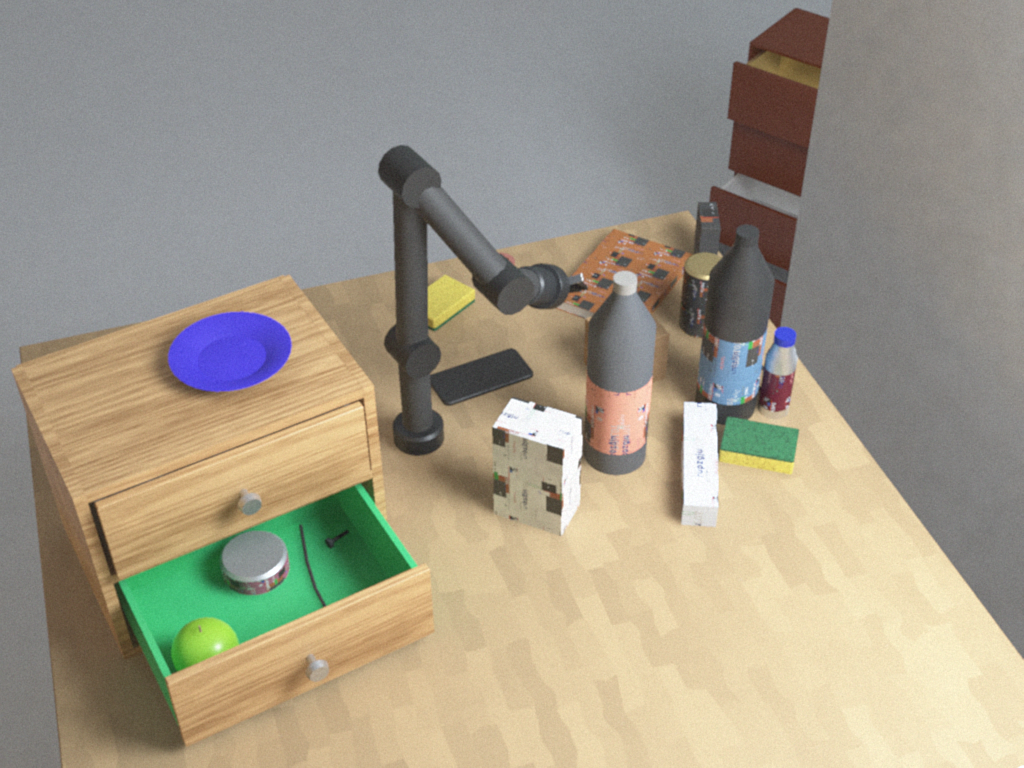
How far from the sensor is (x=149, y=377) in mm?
1635

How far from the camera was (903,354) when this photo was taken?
2238 millimetres

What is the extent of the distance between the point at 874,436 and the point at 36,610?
69.32 inches

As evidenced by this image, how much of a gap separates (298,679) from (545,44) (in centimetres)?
348.6

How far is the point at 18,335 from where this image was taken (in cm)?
358.3

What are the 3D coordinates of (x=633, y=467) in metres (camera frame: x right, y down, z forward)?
(0.169, 0.116, 1.907)

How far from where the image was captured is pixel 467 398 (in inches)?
79.51

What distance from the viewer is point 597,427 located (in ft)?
6.104

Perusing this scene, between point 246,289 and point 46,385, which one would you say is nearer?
point 46,385

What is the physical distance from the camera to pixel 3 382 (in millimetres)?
3447

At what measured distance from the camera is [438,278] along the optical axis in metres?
2.243

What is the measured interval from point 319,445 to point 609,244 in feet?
2.699

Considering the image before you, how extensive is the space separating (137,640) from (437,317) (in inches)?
27.59

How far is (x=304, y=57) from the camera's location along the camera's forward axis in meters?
4.668

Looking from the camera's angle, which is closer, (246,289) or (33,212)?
(246,289)

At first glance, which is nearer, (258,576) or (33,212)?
(258,576)

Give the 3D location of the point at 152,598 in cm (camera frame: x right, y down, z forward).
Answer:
(-45.3, 27.0, 173.0)
